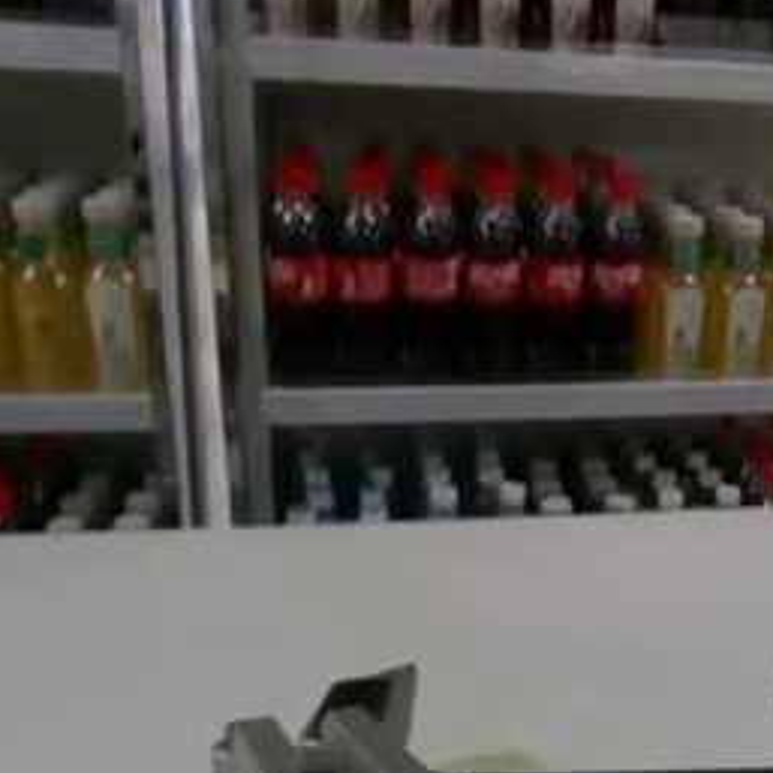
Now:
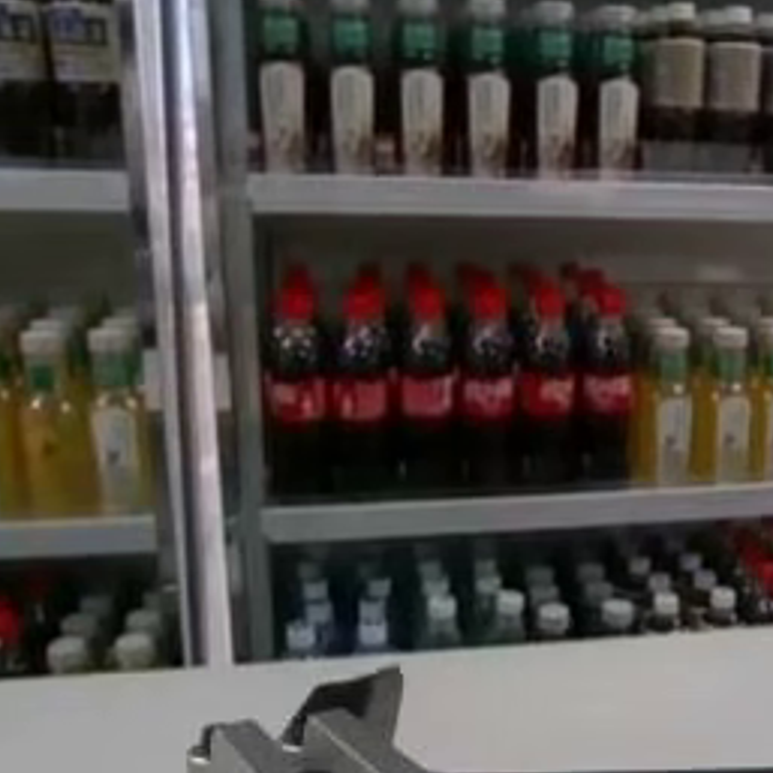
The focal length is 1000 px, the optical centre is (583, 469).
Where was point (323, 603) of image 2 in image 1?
[325, 489]
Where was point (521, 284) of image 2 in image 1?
[532, 164]
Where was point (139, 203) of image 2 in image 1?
[134, 69]
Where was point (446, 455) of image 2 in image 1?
[449, 341]
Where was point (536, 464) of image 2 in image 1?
[542, 353]
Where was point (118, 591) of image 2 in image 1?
[116, 470]
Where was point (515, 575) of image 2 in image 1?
[518, 467]
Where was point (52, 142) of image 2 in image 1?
out of view
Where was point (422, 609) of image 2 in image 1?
[424, 498]
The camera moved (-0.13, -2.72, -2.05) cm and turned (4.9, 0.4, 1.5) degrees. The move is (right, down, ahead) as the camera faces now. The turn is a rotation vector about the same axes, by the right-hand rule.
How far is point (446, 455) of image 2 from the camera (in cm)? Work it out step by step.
Same point in image 1: (449, 341)
Lens distortion: small
With the camera's turn undone = (449, 341) rotated by (-4.9, -0.4, -1.5) degrees = (441, 431)
Parallax in y = 431 − 455 = -24 px
Pixels from centre = 431 − 469 = -38 px
Depth = (focal length × move down − pixels from centre × move ahead) / parallax = (1000 × (-2.72) − (-38) × (-2.05)) / (-24) = (-2720 − 77.9) / (-24) = -2797.9 / (-24) = 116.6 cm
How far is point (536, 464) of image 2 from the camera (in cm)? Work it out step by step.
Same point in image 1: (542, 353)
Lens distortion: small
With the camera's turn undone = (542, 353) rotated by (-4.9, -0.4, -1.5) degrees = (533, 440)
Parallax in y = 440 − 464 = -24 px
Pixels from centre = 440 − 469 = -29 px
Depth = (focal length × move down − pixels from centre × move ahead) / parallax = (1000 × (-2.72) − (-29) × (-2.05)) / (-24) = (-2720 − 59.45) / (-24) = -2779.45 / (-24) = 115.8 cm
